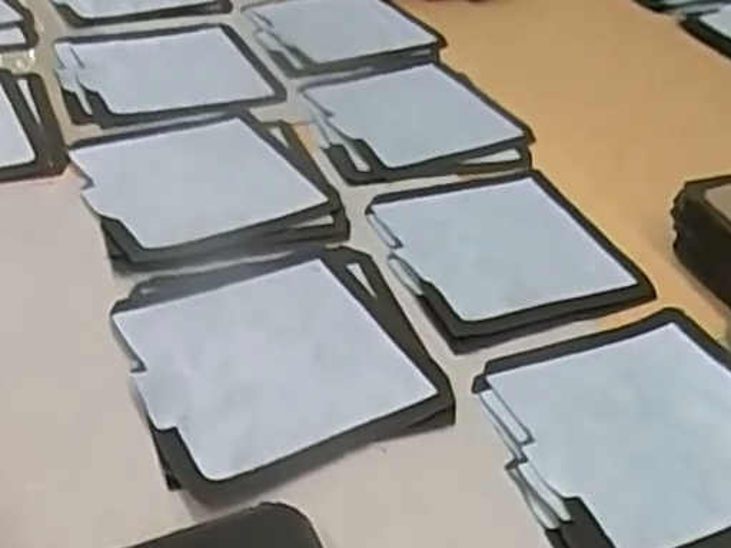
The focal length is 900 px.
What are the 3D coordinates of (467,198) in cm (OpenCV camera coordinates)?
(6.2, -4.6, 54.5)

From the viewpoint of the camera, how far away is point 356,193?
0.532 meters

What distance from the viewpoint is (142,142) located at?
0.549 metres

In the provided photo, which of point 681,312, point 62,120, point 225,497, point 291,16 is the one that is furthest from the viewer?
point 291,16

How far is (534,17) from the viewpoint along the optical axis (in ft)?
2.549

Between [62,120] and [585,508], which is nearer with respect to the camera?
[585,508]

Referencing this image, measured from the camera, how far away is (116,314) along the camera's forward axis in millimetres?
421

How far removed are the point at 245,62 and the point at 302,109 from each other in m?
0.078

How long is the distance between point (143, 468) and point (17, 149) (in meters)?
0.251

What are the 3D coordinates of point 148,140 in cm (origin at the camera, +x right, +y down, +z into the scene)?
(-13.4, -8.3, 54.9)

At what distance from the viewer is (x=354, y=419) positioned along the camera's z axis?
0.393m

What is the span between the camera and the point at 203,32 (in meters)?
0.678

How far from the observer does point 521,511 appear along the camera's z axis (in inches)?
14.68

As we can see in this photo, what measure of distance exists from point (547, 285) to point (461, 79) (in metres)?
0.250

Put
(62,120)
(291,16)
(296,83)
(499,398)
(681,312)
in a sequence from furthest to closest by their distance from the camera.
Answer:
1. (291,16)
2. (296,83)
3. (62,120)
4. (681,312)
5. (499,398)

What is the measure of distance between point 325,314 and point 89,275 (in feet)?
0.397

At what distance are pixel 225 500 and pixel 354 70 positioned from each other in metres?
0.401

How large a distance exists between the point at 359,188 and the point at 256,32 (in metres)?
0.220

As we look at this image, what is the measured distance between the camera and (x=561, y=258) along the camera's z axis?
0.499 m

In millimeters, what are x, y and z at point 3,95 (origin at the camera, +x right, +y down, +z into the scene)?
(-234, -116, 569)

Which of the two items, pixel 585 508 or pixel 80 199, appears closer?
pixel 585 508

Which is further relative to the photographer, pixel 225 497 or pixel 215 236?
pixel 215 236

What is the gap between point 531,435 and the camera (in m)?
0.401
